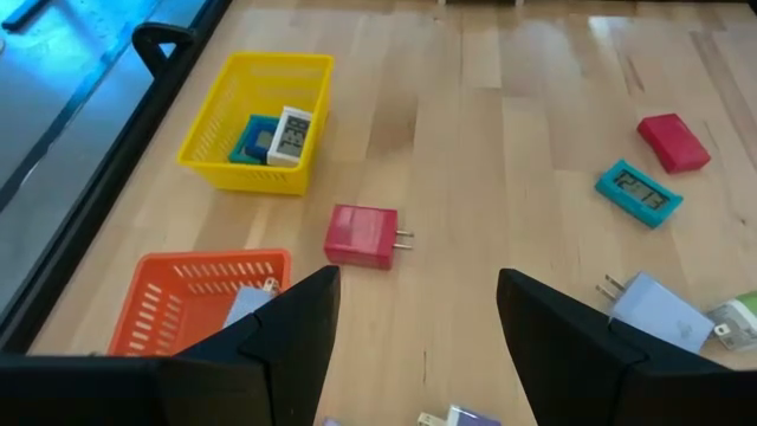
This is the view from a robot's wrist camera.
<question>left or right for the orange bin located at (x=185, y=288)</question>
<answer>left</answer>
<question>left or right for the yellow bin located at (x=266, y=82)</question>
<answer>left</answer>
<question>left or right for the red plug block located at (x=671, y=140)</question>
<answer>right</answer>
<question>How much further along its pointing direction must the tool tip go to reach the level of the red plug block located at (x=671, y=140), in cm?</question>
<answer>Around 27.5 cm to go.</answer>
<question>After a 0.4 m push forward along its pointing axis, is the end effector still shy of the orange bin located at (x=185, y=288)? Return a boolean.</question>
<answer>false</answer>
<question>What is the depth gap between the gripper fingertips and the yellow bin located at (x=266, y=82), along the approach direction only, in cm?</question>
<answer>Something like 35.0 cm.</answer>
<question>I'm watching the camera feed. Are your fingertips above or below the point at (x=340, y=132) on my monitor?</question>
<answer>In the photo, the fingertips are below the point at (x=340, y=132).</answer>
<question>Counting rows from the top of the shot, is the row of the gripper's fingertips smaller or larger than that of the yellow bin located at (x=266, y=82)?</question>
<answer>The row number is larger for the gripper's fingertips.</answer>
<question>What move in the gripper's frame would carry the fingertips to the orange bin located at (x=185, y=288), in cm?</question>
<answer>Shift 16.8 cm to the left, 10.1 cm down and 16.9 cm forward.</answer>
